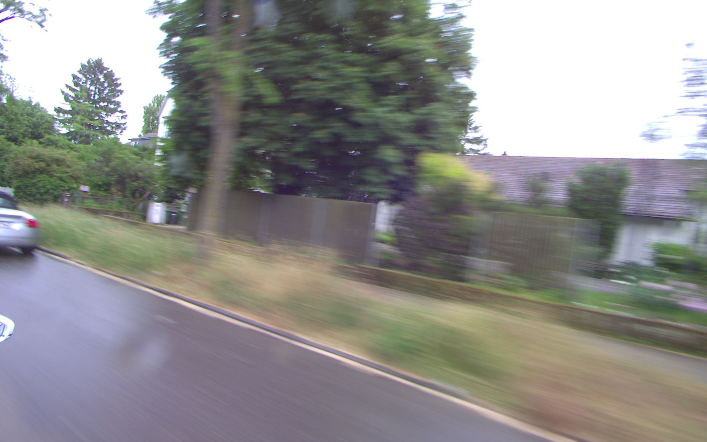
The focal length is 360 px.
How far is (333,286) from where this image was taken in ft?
19.5

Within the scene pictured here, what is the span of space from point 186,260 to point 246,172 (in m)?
11.0

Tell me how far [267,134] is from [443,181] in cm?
504

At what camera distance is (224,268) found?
22.7ft

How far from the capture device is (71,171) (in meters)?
23.2

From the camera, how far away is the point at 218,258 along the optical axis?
23.6 feet

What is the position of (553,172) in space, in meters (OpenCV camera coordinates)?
(12.74, -3.58, 23.36)

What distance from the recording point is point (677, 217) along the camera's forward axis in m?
16.4

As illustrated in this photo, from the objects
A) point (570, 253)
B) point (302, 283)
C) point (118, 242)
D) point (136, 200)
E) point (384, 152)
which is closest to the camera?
point (302, 283)

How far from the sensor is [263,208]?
11.5 metres

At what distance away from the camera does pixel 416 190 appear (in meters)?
14.0

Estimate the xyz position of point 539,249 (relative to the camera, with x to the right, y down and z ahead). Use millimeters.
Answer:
(4271, 421, 8411)

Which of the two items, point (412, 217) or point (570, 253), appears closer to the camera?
point (570, 253)

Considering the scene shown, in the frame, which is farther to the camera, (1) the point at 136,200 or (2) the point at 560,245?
(1) the point at 136,200

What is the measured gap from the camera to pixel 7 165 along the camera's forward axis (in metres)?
24.8

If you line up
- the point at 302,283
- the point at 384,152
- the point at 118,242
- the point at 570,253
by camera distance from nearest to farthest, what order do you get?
1. the point at 302,283
2. the point at 570,253
3. the point at 118,242
4. the point at 384,152

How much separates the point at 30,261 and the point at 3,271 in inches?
61.4

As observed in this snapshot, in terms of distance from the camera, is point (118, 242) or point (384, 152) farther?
point (384, 152)

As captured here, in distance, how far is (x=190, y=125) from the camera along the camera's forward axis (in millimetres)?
12742

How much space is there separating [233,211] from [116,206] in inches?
559

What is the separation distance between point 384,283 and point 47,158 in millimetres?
24778

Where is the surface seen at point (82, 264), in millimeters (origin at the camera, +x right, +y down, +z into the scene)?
(-5930, 695, 7911)

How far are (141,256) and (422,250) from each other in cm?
618
